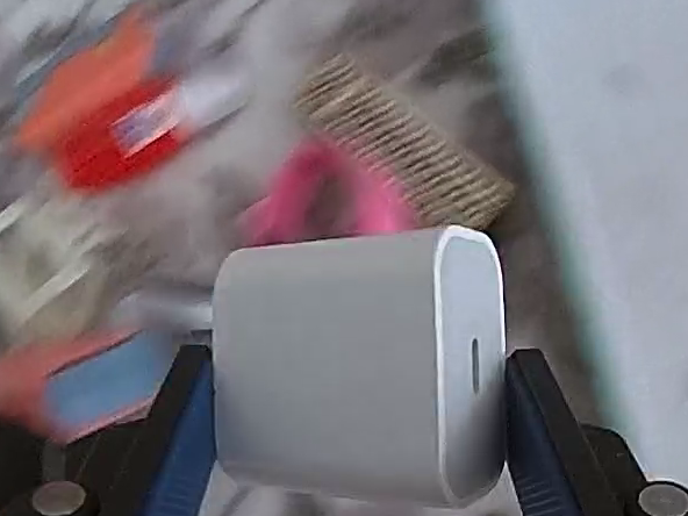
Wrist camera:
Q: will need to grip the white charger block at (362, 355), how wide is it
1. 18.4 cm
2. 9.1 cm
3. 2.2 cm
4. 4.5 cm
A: 4
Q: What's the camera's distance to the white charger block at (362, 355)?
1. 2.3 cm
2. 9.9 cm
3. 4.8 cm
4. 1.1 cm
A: 2
